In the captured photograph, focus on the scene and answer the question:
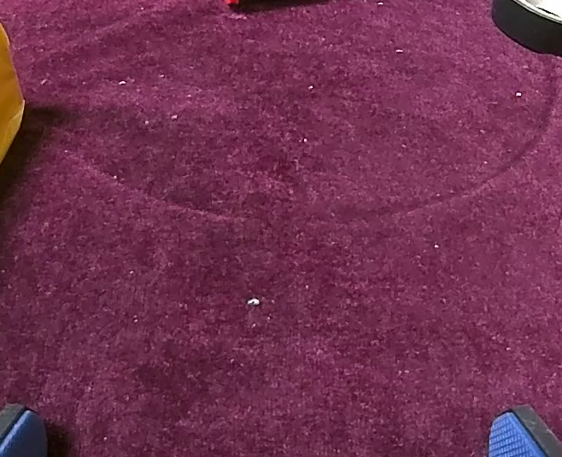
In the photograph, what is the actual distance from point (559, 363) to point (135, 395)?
10.7cm

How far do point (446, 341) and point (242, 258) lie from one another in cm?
5.7

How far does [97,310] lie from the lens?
0.13m

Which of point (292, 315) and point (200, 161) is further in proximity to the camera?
point (200, 161)

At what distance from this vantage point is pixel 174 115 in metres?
0.17

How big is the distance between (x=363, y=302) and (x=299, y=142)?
6.1 centimetres

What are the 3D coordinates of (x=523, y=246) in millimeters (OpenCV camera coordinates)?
(71, 5, 142)

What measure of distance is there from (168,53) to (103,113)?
0.136 feet

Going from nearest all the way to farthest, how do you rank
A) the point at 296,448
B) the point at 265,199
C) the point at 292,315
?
the point at 296,448 → the point at 292,315 → the point at 265,199

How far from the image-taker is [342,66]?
0.633 ft

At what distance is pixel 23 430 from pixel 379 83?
162 mm

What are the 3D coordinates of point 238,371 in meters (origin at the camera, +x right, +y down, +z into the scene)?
(-0.010, 0.033, 0.118)

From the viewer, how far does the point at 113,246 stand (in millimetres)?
140

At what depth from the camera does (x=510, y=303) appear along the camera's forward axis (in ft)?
0.43

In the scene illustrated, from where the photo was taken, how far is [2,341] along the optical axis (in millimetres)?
120

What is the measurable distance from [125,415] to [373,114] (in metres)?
0.13

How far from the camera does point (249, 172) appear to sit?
0.16 metres

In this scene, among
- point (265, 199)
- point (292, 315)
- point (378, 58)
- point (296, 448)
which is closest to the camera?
point (296, 448)

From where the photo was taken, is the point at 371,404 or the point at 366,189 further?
the point at 366,189

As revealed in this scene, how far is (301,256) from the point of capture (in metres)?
0.14

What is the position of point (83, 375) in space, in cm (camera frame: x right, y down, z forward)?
(-4.8, 3.5, 11.6)

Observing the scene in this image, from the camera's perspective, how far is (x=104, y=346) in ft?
0.40

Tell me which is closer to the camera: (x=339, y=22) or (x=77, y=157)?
(x=77, y=157)
